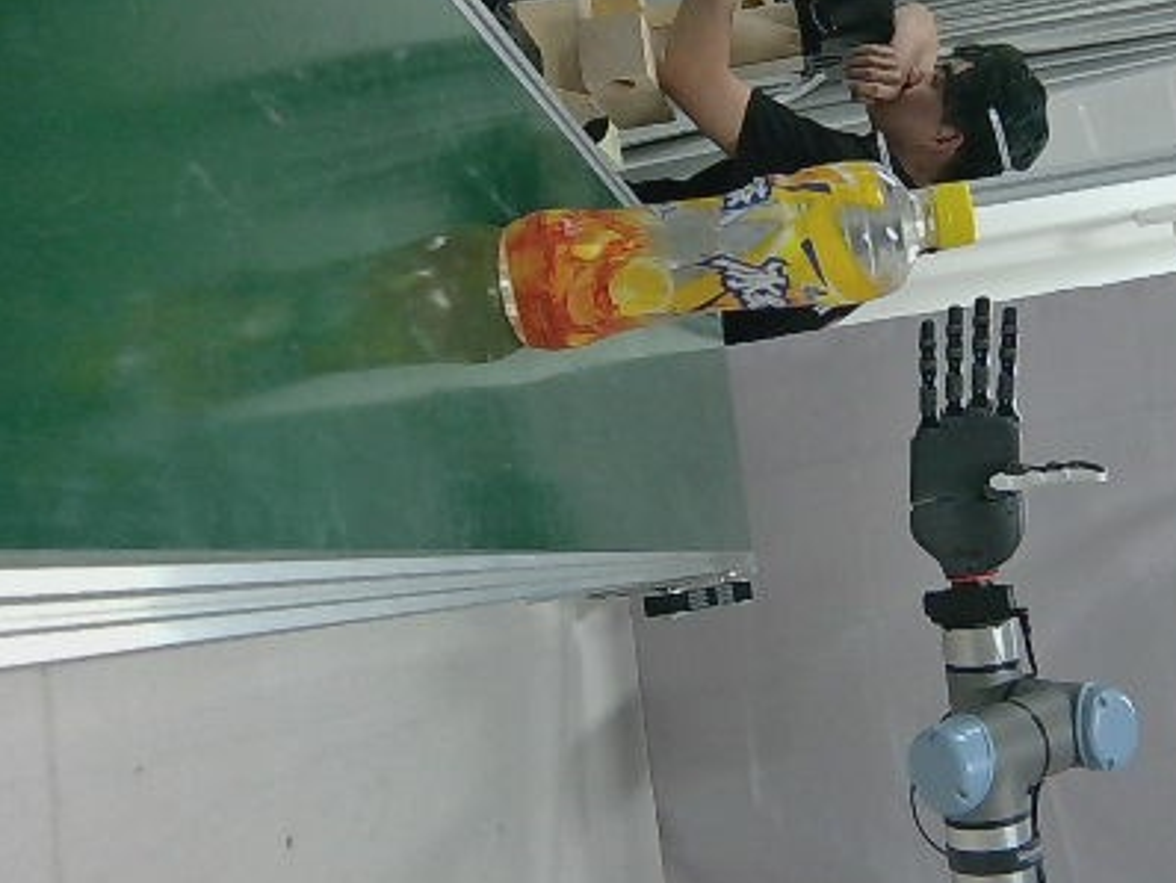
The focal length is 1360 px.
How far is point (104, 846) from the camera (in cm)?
60.4
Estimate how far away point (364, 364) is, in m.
0.445
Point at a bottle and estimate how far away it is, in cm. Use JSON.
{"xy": [828, 234], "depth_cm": 66.6}
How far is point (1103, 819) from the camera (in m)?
1.594
